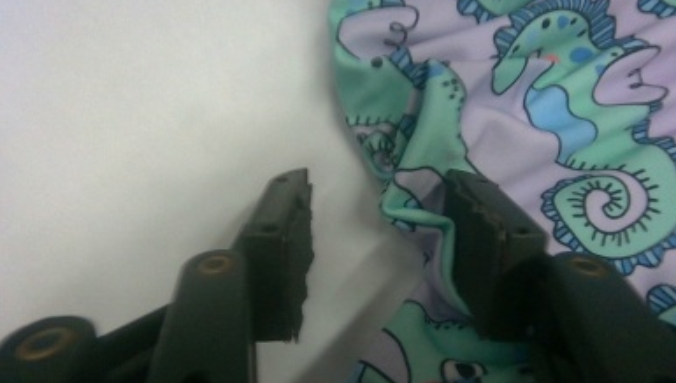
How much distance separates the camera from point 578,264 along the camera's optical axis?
69mm

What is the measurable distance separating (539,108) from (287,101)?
79 millimetres

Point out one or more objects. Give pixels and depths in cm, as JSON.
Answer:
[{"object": "garment", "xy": [532, 111], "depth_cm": 11.6}]

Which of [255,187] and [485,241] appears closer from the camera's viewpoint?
[485,241]

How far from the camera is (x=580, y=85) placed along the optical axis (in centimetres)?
11.8

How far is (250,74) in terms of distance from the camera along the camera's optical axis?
0.415ft

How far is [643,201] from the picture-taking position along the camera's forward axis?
0.105 metres

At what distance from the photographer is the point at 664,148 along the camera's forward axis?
0.361 feet

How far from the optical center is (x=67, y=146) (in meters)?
0.118

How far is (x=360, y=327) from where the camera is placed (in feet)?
0.350

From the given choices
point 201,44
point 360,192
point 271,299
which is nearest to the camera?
point 271,299

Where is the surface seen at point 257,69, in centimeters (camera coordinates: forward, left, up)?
(12.7, 2.7, 4.1)

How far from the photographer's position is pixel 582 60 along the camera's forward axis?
12.1 centimetres

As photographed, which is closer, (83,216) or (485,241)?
(485,241)

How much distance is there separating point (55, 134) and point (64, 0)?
0.053 m

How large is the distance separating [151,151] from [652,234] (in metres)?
0.146

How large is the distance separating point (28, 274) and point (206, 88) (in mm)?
73

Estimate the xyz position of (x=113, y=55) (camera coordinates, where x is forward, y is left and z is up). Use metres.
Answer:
(0.128, 0.075, 0.046)
